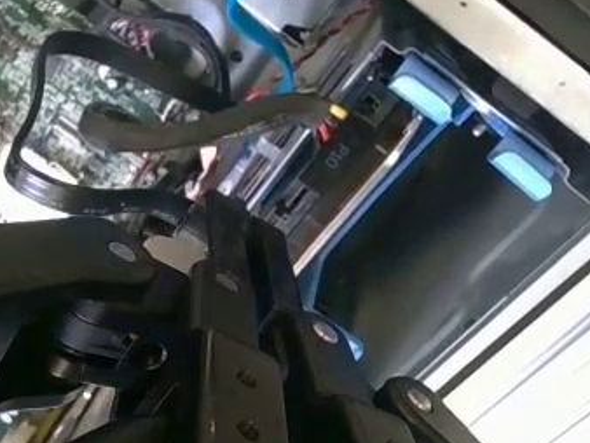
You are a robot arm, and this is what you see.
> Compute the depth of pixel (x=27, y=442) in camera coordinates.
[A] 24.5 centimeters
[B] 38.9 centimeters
[B] 38.9 centimeters
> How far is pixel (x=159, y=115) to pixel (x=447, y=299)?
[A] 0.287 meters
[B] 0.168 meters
[B] 0.168 meters
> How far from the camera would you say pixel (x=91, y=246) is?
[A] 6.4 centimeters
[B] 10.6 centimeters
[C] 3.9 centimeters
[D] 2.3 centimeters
[B] 10.6 centimeters
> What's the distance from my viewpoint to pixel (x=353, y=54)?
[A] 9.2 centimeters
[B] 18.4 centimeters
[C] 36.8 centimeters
[B] 18.4 centimeters
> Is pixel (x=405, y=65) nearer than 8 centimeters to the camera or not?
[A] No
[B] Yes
[A] No
